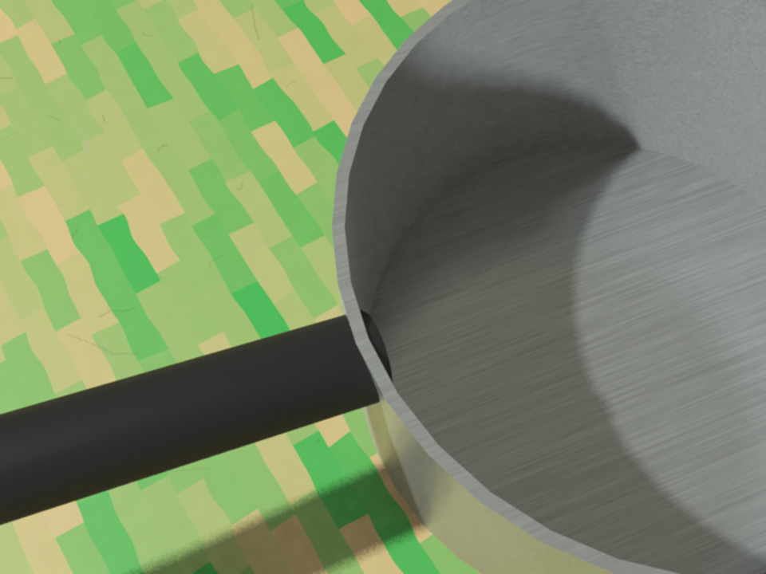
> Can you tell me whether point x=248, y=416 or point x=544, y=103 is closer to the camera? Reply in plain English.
Looking at point x=248, y=416 and point x=544, y=103, the camera sits closer to point x=248, y=416.
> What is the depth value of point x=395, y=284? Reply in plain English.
The camera sees point x=395, y=284 at a depth of 12.2 inches.
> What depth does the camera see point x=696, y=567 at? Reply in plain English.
The camera sees point x=696, y=567 at a depth of 10.7 inches.
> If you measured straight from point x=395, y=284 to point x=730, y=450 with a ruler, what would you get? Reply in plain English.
The 3D distance between point x=395, y=284 and point x=730, y=450 comes to 4.6 inches.
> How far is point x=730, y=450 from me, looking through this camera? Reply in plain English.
In this image, the depth of point x=730, y=450 is roughly 11.3 inches.
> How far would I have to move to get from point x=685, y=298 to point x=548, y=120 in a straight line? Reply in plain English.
The Euclidean distance from point x=685, y=298 to point x=548, y=120 measures 3.0 inches.
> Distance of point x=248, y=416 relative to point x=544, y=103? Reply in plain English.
Point x=544, y=103 and point x=248, y=416 sit about 6.4 inches from each other.
